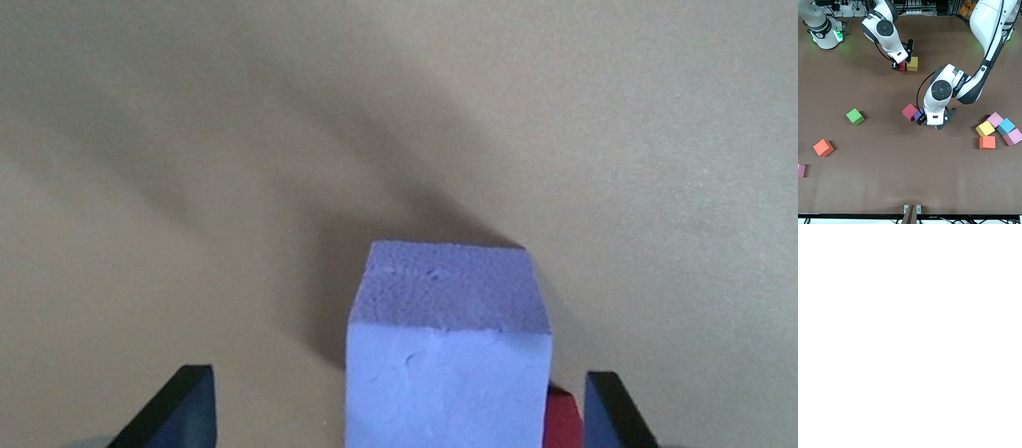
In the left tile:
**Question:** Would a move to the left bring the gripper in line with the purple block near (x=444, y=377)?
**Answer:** No.

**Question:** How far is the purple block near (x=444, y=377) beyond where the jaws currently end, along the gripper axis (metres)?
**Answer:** About 0.013 m.

